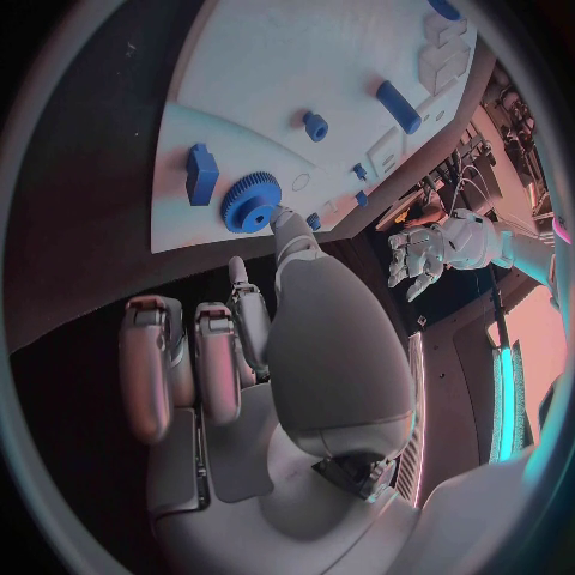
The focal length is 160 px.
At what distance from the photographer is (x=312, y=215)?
0.255 metres

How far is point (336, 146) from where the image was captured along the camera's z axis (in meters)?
0.130

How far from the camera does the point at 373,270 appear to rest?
1991 millimetres

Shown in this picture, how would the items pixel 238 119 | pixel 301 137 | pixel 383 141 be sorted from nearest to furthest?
pixel 238 119
pixel 301 137
pixel 383 141

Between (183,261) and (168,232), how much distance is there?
0.058 metres

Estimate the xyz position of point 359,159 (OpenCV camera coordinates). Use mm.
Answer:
(106, -141, 182)

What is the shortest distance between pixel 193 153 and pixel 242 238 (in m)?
0.146

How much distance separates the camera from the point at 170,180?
8.2cm

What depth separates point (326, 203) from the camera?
250 millimetres

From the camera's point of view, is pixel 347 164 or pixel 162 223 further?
pixel 347 164

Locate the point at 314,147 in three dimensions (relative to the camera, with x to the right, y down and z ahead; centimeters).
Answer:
(2.6, -9.4, 11.5)

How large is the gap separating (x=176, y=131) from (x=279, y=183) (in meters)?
0.108

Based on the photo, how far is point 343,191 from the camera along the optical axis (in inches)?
9.53

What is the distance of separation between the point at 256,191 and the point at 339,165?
119mm

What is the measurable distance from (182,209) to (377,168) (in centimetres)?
27.4

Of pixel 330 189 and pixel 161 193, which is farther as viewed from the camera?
pixel 330 189

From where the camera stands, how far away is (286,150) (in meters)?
0.118

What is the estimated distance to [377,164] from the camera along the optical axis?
19.8cm

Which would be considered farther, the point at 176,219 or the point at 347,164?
the point at 347,164

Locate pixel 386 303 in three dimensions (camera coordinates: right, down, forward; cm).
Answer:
(139.8, 17.6, 192.7)

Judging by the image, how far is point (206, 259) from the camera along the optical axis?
0.202 metres

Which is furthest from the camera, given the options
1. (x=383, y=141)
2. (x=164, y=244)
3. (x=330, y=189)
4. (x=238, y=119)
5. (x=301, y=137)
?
(x=330, y=189)

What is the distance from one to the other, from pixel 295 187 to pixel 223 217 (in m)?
0.087
